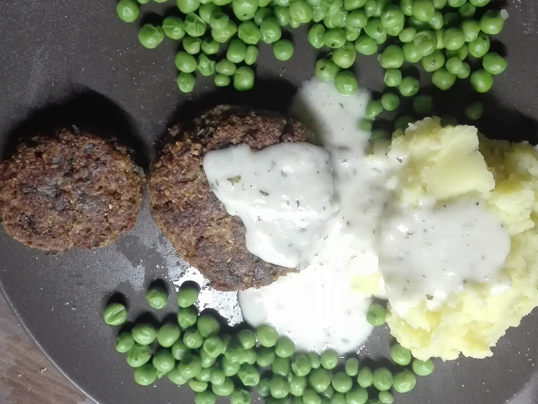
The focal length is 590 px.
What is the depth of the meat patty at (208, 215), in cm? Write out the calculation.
Edge pixels: (228, 104), (228, 290)
Physical size ~ 7.5 cm
Size in pixels = 290 - 104 = 186 px
Depth = focal length * physical size / size in pixels = 590 * 7.5 / 186 = 23.8 cm
